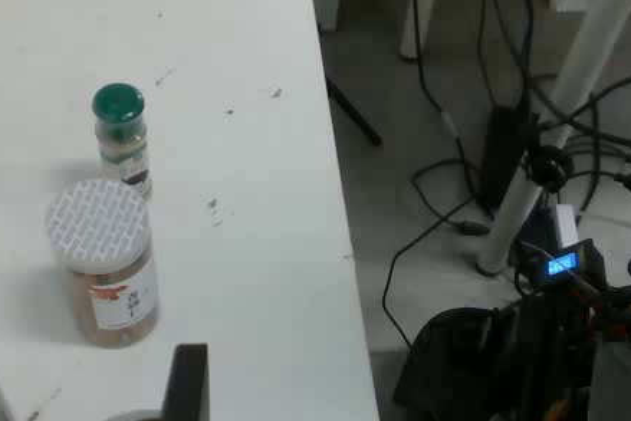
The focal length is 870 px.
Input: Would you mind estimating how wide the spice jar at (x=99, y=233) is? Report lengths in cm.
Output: Just about 5.2 cm.
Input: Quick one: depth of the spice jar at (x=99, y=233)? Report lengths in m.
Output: Depth: 0.533 m.
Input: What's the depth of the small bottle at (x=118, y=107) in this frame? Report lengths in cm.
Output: It's roughly 60.9 cm from the lens.
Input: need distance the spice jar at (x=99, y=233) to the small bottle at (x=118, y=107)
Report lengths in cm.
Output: Straight line: 11.9 cm.
